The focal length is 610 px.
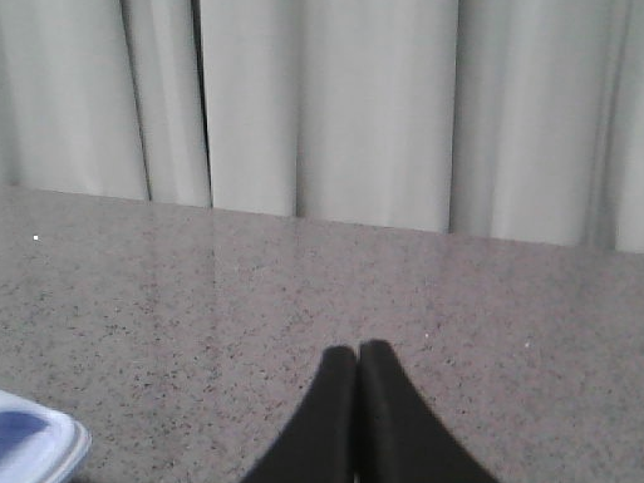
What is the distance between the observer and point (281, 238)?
613 mm

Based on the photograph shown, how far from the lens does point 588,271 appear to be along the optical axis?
0.556 m

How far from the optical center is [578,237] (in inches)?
24.23

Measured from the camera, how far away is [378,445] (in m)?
0.080

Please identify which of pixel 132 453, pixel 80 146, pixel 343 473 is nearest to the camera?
pixel 343 473

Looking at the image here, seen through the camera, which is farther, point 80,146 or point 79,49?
point 80,146

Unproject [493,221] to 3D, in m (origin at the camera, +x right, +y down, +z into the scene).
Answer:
(0.178, -0.021, 0.627)

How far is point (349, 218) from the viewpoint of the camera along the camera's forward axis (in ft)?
2.204

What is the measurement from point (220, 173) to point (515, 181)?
0.310m

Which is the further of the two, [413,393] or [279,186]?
[279,186]

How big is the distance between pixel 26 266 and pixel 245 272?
0.187 meters

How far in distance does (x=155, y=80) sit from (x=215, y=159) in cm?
10.3

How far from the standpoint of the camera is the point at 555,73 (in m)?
0.554

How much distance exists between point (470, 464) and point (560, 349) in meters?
0.401

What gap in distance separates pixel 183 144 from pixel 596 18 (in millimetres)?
427

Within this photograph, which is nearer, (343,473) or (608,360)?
(343,473)

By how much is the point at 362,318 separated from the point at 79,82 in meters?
0.416

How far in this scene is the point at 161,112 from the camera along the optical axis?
26.40 inches

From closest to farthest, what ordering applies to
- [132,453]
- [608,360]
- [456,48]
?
[132,453]
[608,360]
[456,48]

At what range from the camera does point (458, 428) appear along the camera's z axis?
0.366 m

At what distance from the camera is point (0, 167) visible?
74.6 cm

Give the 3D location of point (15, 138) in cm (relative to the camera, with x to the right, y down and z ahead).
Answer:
(-35.7, -12.1, 74.5)

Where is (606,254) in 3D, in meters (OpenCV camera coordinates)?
(0.279, 0.012, 0.591)
